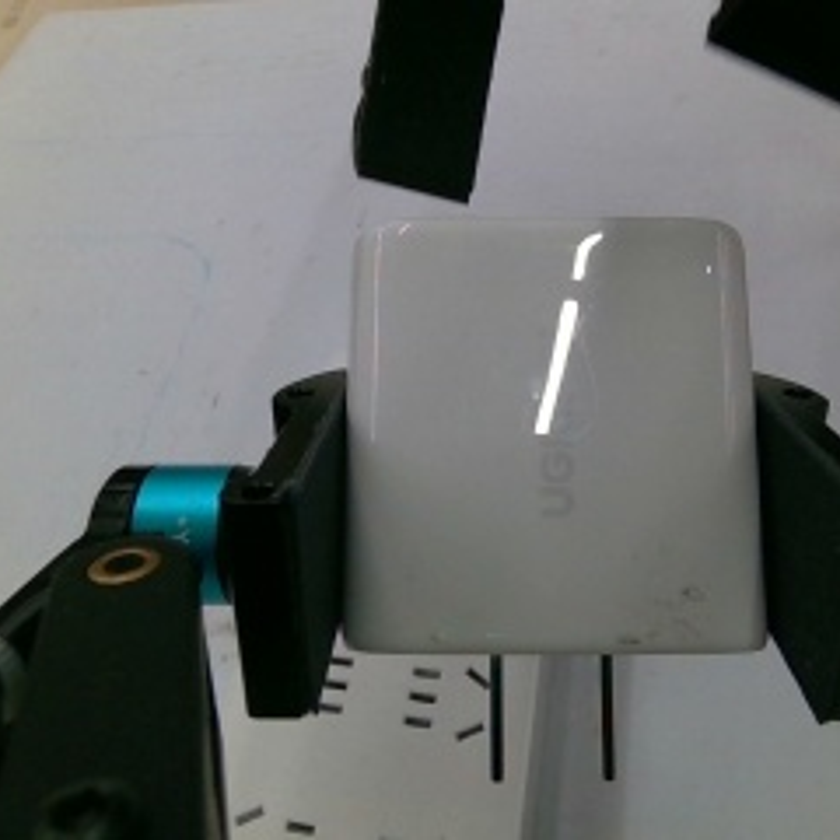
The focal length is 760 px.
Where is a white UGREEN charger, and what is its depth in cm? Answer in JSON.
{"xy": [558, 516], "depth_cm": 7.5}
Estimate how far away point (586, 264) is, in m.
0.078
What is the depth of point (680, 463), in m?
0.076
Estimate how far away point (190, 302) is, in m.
0.333
